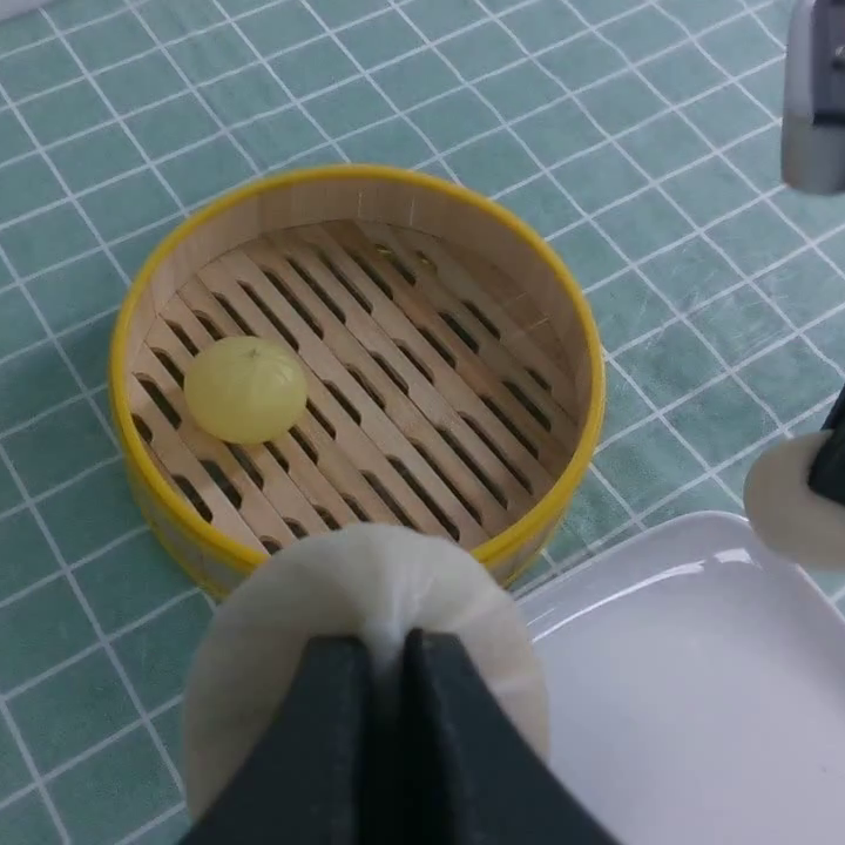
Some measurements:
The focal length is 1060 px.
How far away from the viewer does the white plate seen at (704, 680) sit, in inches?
Approximately 18.7 in
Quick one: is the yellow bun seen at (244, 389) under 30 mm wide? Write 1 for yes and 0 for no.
0
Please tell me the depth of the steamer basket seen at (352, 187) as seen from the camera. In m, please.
Approximately 0.537 m
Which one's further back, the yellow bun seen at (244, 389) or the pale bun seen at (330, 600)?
The yellow bun
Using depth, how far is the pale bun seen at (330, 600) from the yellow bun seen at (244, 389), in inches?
Approximately 14.1 in
